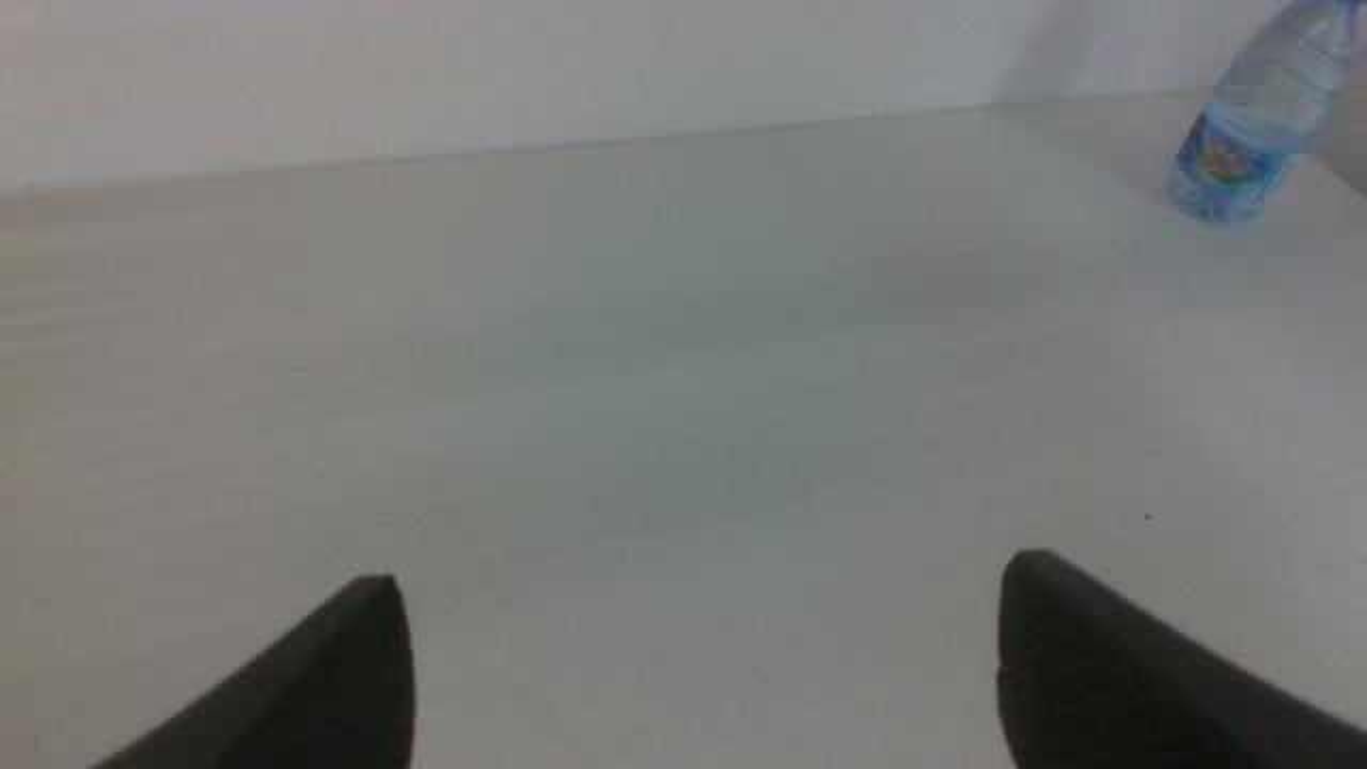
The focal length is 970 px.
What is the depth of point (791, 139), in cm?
69.1
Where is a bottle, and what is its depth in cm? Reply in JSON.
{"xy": [1261, 120], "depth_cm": 57.9}
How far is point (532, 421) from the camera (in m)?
0.46
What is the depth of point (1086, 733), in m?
0.10
